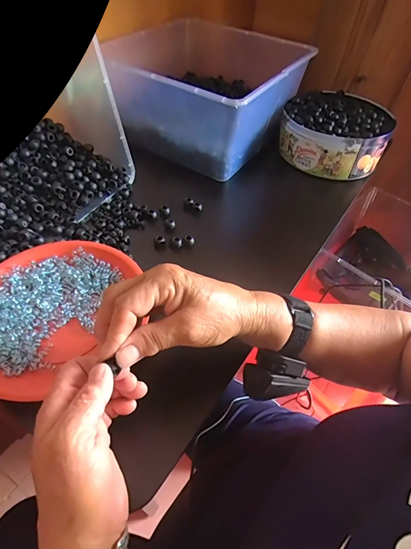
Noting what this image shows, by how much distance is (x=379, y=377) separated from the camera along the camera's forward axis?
330mm

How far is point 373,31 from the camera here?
0.639 meters

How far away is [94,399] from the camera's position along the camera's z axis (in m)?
0.217

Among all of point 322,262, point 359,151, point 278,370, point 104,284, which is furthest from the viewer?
point 322,262

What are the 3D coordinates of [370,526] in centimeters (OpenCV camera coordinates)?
(8.0, 12.2, 15.8)

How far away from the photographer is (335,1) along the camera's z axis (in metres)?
0.627

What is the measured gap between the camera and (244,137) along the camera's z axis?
53.6cm

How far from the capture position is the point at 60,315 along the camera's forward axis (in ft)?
1.204

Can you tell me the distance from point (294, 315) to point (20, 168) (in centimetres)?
43.1

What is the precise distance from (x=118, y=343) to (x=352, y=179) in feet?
1.700

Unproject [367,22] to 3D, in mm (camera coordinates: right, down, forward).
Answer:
(310, -483, 624)

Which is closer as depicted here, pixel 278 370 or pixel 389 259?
pixel 278 370

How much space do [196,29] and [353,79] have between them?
14.02 inches

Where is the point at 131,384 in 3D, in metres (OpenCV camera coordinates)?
(-0.060, 0.089, 0.263)

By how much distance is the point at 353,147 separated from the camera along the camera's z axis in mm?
534

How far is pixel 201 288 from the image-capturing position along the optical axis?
25.9 centimetres

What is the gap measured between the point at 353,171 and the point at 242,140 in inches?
8.30

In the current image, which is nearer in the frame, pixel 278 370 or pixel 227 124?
pixel 278 370

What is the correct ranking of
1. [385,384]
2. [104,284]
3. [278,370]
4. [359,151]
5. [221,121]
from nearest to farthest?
1. [278,370]
2. [385,384]
3. [104,284]
4. [221,121]
5. [359,151]

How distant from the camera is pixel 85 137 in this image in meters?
0.552

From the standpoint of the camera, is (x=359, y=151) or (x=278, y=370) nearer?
(x=278, y=370)

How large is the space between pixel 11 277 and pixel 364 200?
2.726 feet

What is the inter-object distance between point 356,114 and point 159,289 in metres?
0.544
